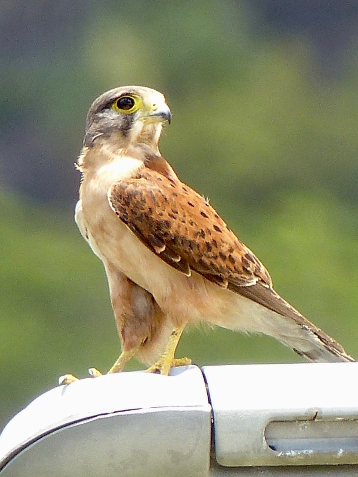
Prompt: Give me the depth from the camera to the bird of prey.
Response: 80 cm.

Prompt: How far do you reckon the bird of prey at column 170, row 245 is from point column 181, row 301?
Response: 3 cm.

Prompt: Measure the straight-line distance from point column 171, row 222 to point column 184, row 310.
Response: 5 cm.

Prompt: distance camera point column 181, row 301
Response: 79 cm.

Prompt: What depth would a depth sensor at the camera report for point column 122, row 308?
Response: 80 cm.

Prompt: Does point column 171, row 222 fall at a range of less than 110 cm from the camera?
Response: Yes.

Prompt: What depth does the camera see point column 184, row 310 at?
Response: 79 cm.

